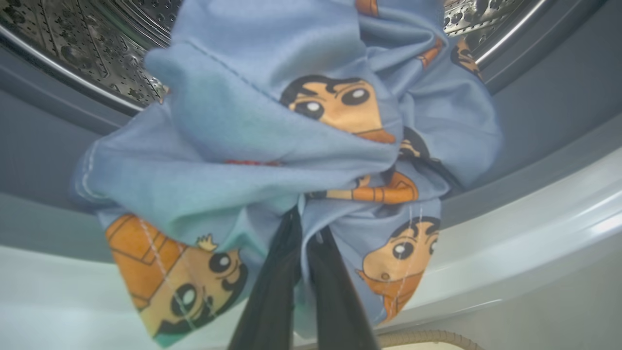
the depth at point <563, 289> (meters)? 0.340
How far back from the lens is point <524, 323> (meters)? 0.310
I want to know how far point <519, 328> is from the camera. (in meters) 0.305
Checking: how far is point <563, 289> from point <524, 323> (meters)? 0.104
